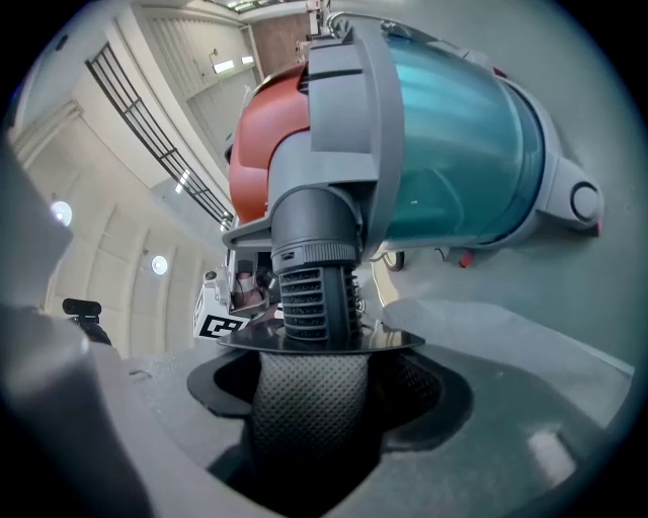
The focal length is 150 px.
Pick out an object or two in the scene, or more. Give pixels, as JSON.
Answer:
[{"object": "ribbed inlet", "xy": [315, 272]}]

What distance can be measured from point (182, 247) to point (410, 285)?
7092 millimetres

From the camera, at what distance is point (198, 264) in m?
5.432

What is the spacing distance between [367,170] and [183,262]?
7165mm

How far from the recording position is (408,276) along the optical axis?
0.672 metres

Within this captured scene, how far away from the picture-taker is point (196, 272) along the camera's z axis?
17.336ft

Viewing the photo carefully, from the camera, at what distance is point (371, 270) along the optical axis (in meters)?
1.268

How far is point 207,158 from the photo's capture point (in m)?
2.158

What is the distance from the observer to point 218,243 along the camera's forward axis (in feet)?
18.201

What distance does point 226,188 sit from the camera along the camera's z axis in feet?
9.635

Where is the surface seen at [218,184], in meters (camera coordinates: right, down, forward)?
(-2.370, -1.672, 2.770)

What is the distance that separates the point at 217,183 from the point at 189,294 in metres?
4.709

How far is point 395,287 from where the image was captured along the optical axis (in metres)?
0.821

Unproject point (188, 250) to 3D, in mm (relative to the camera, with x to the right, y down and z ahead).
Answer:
(-5427, -413, 4891)

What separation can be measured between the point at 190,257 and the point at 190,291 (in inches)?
54.23
